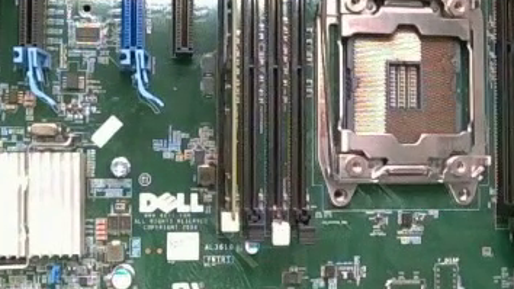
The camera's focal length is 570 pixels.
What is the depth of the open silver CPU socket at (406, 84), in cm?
25.9
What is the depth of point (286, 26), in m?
0.244
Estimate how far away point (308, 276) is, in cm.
24.4
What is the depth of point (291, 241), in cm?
24.3
